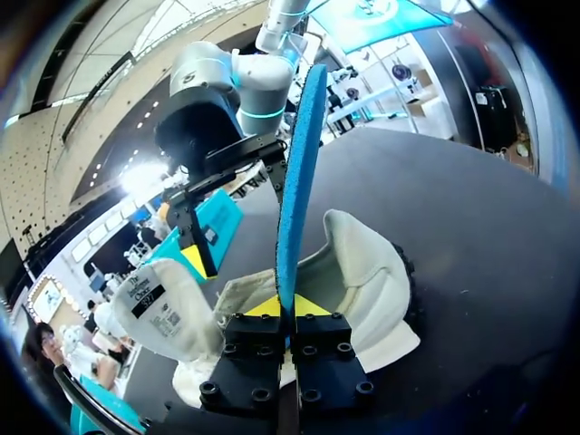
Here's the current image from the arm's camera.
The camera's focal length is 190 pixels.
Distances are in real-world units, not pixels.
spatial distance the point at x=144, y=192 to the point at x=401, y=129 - 707.0 cm
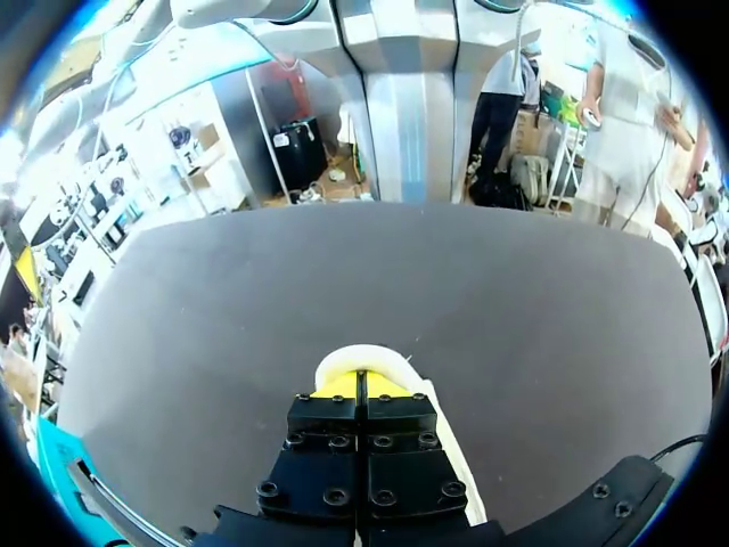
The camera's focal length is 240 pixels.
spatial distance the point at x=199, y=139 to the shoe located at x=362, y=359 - 309.5 cm
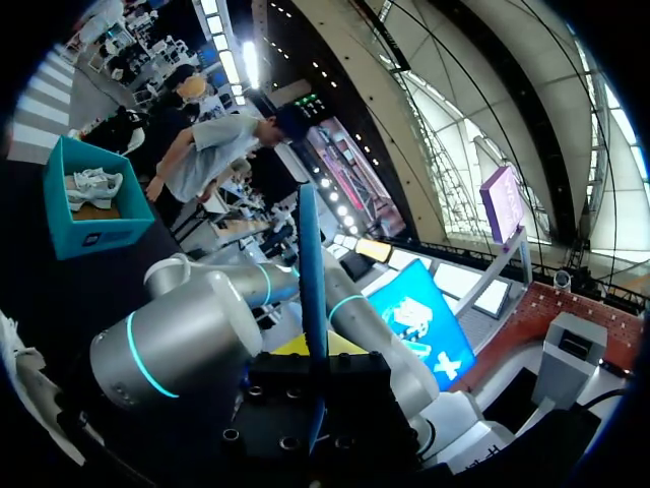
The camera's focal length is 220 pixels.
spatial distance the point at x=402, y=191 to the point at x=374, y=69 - 382.4 cm
